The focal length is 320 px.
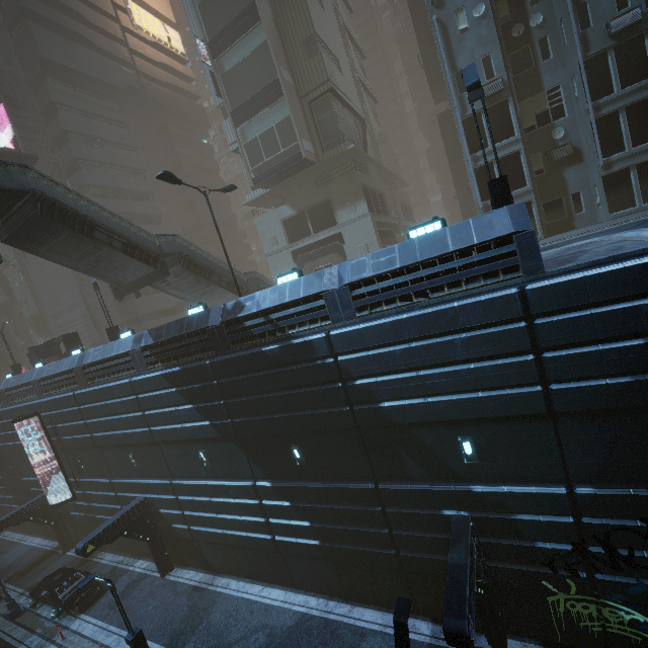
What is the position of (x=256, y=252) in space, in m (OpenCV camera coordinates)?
(-15.85, -16.80, 76.25)

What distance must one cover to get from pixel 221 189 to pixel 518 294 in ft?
48.6

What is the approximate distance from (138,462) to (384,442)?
1539 cm

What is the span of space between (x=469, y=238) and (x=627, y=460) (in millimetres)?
7260

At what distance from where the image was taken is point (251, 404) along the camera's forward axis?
13664mm

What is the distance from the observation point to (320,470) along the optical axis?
520 inches

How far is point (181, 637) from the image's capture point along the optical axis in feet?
49.5

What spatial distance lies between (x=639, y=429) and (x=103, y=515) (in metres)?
29.0

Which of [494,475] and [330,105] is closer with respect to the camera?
[494,475]

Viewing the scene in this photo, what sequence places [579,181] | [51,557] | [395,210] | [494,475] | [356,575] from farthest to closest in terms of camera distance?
[395,210] → [51,557] → [579,181] → [356,575] → [494,475]

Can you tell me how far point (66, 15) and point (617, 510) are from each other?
6422 centimetres

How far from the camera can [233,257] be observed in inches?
2194

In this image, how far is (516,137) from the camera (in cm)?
1891

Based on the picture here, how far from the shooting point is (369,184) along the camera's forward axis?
3098cm

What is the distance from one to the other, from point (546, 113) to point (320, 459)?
76.8ft

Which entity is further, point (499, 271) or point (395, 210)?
point (395, 210)

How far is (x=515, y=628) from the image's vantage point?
11203 mm

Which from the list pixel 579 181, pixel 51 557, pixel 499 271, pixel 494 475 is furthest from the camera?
pixel 51 557

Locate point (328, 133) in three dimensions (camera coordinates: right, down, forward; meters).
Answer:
(0.41, -17.34, 29.44)

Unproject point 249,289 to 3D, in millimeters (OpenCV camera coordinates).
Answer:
(-5556, -2608, 24188)

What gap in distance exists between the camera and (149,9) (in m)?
50.4

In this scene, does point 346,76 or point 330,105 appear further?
point 346,76

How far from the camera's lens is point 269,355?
12.6 m
